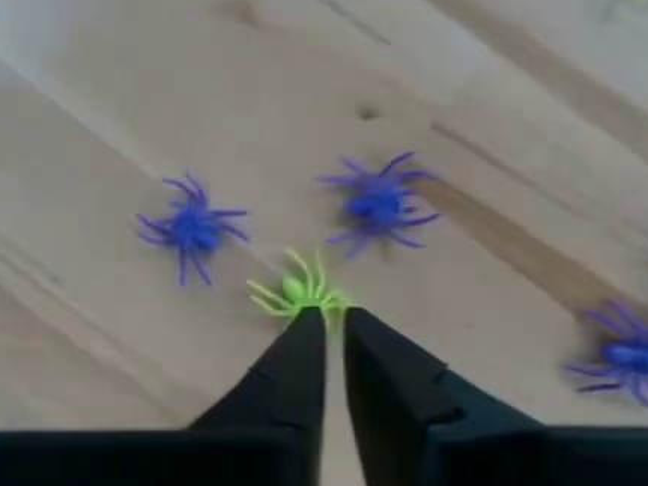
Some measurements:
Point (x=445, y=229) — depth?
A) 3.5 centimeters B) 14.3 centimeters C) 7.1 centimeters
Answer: B
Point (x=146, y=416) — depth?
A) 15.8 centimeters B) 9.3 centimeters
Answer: A
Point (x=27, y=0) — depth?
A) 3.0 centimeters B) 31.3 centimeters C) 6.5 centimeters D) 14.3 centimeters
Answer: D
